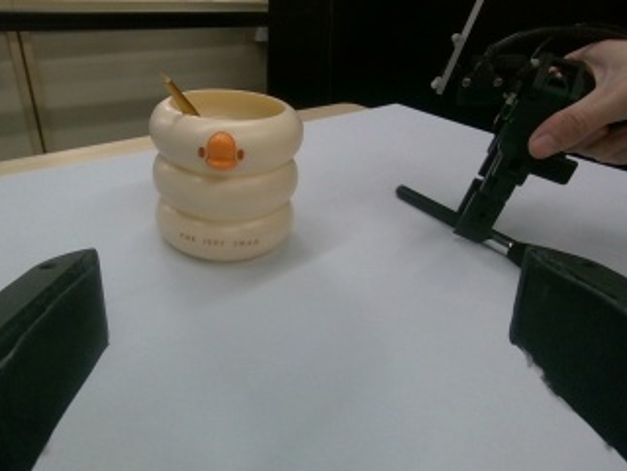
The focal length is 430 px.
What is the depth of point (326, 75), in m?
1.53
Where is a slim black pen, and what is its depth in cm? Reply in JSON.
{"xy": [428, 205], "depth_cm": 37.5}
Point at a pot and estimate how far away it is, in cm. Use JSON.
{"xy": [226, 177], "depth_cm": 26.1}
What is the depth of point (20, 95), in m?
1.29
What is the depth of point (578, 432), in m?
0.20
